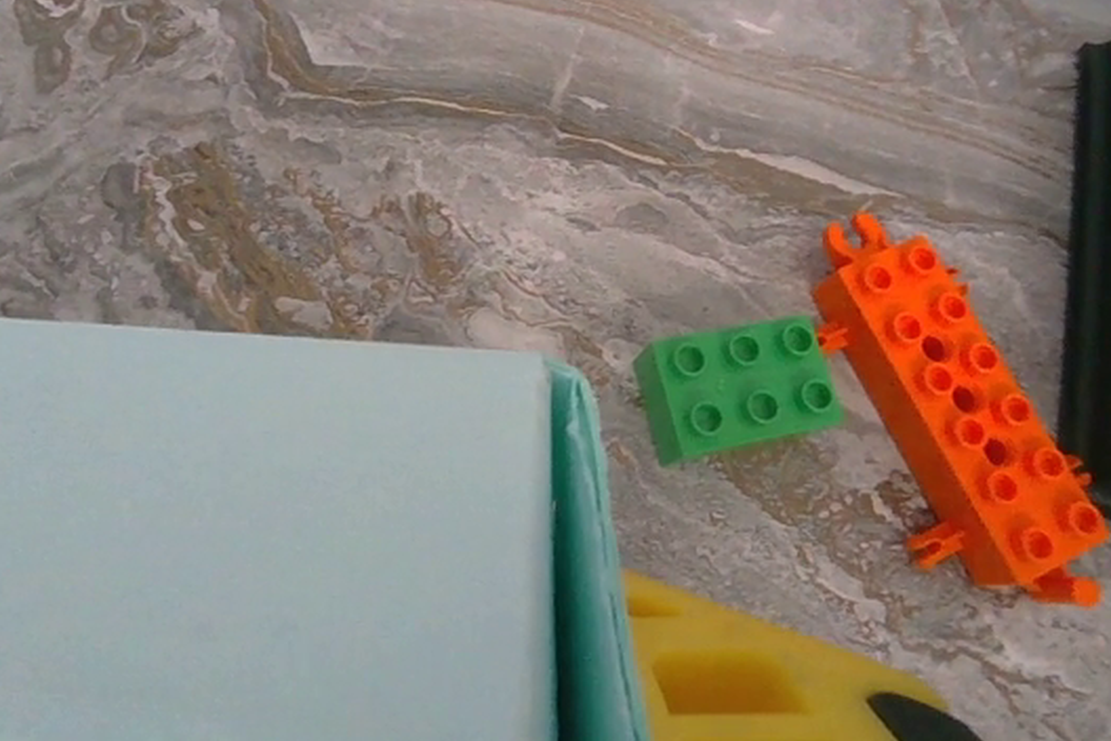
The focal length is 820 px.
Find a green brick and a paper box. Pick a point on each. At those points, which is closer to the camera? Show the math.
Green brick: at (741, 388), depth: about 22.0 cm
Paper box: at (200, 552), depth: about 7.0 cm
Comparison: 7.0 < 22.0
Closer: paper box
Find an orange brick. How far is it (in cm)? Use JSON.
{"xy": [958, 426], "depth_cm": 22.1}
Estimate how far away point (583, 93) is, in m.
0.270
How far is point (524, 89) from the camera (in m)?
0.268
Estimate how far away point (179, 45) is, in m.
0.256
